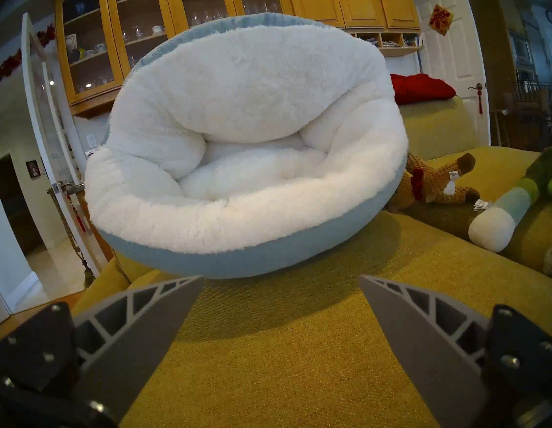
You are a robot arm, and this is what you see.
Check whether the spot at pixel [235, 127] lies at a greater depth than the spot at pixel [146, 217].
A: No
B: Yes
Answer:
B
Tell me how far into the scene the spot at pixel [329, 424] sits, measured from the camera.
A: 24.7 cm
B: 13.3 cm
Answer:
B
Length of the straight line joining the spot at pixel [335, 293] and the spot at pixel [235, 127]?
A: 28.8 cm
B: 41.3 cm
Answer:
A
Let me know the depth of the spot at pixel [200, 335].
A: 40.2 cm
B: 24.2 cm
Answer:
B
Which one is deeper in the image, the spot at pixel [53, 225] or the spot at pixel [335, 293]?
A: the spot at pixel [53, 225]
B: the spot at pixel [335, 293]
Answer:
A
